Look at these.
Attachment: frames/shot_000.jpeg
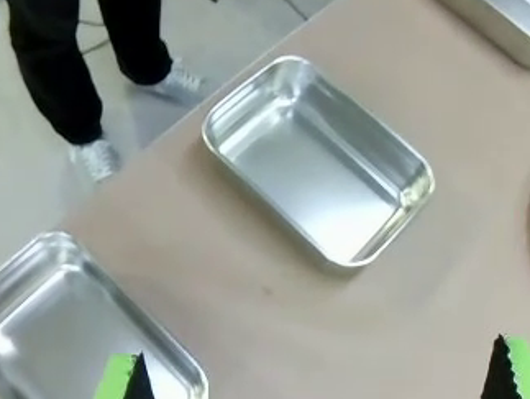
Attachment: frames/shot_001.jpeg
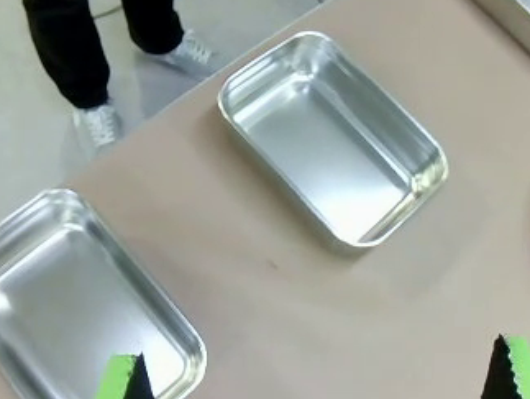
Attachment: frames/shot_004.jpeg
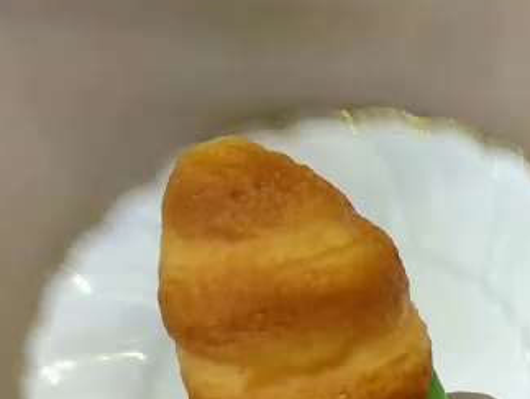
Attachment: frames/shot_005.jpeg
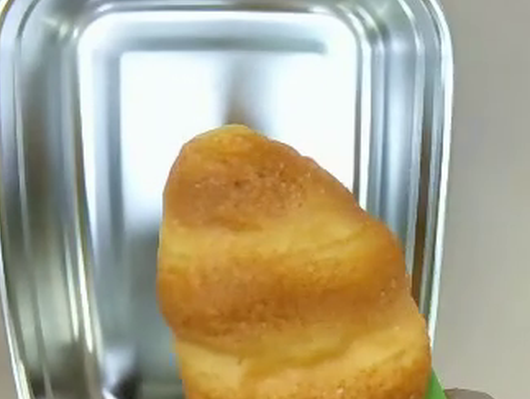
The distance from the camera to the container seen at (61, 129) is 7.7 inches.
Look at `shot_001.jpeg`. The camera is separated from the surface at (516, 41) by 24.6 inches.
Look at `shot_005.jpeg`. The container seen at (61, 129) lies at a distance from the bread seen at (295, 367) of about 5.3 inches.
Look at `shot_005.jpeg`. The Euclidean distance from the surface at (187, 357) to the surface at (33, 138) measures 4.1 inches.
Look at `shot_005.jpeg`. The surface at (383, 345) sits 4.0 inches from the camera.
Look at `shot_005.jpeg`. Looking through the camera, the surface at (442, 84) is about 6.1 inches away.
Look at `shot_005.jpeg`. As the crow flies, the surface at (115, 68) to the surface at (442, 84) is 4.3 inches.
